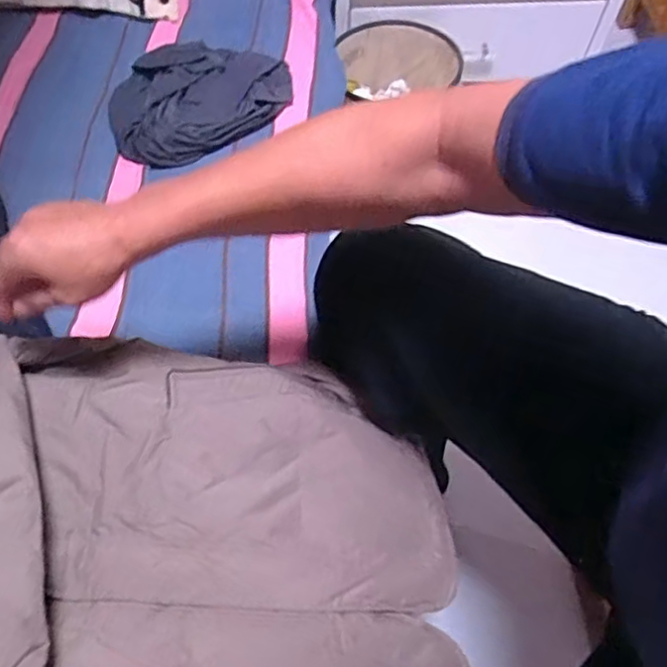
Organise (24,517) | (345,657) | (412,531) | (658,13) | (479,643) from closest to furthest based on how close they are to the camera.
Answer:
1. (24,517)
2. (345,657)
3. (412,531)
4. (479,643)
5. (658,13)

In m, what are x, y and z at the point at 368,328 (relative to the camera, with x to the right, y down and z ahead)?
(0.031, -0.005, 0.601)

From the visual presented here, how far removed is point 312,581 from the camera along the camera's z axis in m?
0.54

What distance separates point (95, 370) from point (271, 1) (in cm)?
73.0

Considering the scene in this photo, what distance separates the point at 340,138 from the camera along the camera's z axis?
15.96 inches

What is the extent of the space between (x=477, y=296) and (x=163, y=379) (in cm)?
30.7

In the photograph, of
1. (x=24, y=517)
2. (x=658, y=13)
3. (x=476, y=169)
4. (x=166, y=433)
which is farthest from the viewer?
(x=658, y=13)

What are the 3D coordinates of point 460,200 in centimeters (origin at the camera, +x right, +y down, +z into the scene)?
(8.0, -8.6, 41.3)

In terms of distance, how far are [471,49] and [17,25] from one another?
33.00 inches

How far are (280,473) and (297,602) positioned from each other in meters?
0.11

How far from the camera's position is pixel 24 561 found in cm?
44.3

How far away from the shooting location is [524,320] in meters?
0.60

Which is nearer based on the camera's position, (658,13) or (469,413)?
(469,413)

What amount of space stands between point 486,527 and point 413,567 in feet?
2.35

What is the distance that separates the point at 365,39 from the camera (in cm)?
117.5

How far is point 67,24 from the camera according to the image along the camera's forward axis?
1023 mm

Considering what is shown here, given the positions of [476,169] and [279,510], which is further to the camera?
[279,510]

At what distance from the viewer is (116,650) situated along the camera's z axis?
0.49 metres

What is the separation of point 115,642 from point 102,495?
0.12 m

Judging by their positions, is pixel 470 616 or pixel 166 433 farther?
pixel 470 616

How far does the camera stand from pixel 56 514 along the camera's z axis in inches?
21.15

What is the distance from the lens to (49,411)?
0.55 metres

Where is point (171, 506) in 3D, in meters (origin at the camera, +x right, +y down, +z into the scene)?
(-0.148, 0.158, 0.551)
